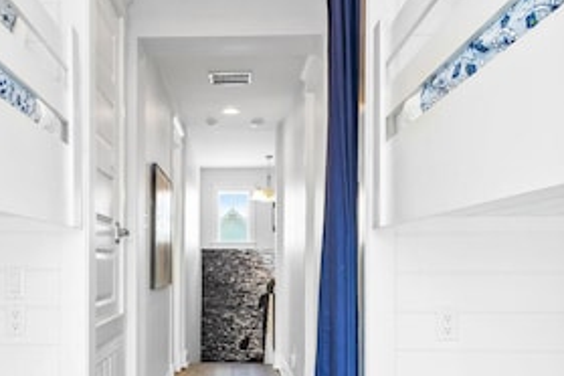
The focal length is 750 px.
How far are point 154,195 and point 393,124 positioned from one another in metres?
2.90

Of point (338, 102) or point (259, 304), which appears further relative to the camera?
point (259, 304)

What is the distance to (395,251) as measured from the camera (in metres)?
2.43

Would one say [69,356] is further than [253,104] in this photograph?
No

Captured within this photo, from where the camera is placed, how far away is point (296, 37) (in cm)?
430

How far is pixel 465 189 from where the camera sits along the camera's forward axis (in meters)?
1.55

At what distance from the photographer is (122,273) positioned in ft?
12.6

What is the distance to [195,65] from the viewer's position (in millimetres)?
5059

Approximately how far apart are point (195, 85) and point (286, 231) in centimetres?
198

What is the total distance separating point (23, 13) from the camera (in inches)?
74.7

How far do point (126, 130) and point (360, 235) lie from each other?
6.32 ft

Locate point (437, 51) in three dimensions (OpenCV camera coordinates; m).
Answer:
(0.34, -0.30, 1.78)

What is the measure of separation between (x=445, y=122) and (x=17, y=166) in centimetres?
99

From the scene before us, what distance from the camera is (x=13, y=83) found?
5.83 ft

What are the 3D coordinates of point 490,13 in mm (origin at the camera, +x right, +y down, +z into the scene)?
(368, -310, 1445)

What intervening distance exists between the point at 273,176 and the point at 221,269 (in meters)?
1.32

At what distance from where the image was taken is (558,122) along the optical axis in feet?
3.77

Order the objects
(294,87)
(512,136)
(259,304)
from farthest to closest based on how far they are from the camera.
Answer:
1. (259,304)
2. (294,87)
3. (512,136)

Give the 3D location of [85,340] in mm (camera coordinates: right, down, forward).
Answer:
(-635, 493, 2351)

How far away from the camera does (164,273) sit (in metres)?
5.54

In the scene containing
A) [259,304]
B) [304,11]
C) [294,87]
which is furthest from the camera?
[259,304]

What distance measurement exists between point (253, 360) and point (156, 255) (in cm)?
373

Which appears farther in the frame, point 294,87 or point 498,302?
point 294,87
